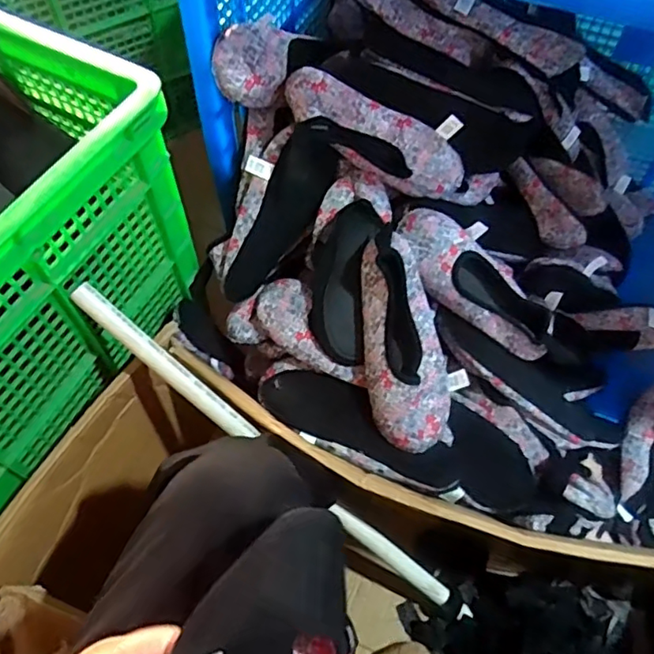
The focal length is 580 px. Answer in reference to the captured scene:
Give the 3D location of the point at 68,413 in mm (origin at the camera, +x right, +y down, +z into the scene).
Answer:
(-307, 103, 691)

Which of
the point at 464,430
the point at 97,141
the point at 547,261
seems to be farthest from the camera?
the point at 547,261

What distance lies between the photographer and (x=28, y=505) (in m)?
0.616

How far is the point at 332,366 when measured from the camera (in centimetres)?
74.8

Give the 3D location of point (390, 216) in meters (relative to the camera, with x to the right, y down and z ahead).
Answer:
(0.084, -0.146, 0.768)

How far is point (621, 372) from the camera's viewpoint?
98.9cm

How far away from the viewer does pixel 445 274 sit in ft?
2.409

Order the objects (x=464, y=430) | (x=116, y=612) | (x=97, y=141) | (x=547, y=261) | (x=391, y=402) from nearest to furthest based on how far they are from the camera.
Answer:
(x=116, y=612) → (x=97, y=141) → (x=391, y=402) → (x=464, y=430) → (x=547, y=261)

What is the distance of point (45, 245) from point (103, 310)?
89 millimetres

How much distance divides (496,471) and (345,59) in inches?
23.12

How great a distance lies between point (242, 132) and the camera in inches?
31.09

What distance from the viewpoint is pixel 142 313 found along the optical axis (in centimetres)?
76.0

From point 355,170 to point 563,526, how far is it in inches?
20.59

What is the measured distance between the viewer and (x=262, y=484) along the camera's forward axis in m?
0.454

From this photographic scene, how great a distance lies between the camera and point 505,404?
796mm

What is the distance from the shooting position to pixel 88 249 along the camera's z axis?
613mm

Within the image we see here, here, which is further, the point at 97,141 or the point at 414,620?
the point at 414,620

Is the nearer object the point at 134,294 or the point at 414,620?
the point at 134,294

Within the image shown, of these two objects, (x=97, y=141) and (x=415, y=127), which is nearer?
(x=97, y=141)

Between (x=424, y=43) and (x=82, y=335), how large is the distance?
62.3 cm

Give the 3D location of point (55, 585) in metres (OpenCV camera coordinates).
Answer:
(-0.319, 0.304, 0.683)

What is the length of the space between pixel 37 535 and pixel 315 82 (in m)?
0.615

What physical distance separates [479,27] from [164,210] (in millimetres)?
509
